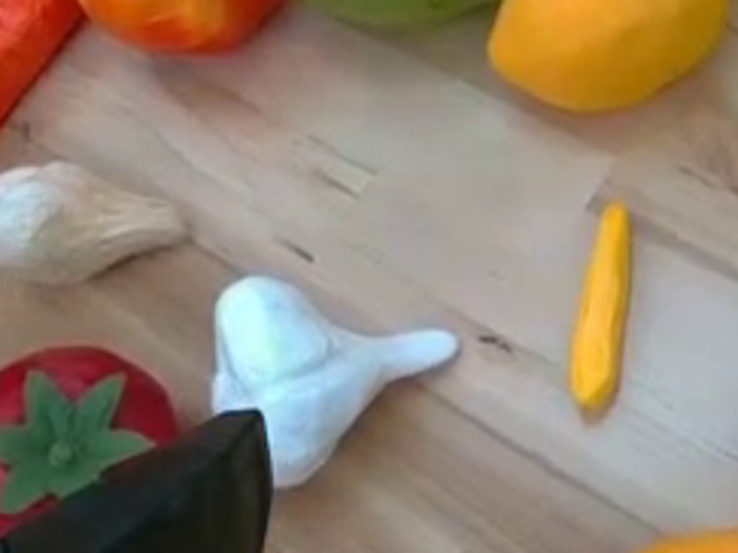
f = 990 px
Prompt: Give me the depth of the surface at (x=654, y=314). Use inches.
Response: 11.7 inches

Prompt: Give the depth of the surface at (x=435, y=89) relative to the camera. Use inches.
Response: 13.8 inches

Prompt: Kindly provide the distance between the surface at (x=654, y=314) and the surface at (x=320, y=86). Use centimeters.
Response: 15.0 centimeters

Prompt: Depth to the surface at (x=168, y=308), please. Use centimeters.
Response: 35.3 centimeters

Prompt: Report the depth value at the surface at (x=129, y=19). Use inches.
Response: 13.9 inches

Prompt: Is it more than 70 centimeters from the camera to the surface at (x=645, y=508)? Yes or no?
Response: no

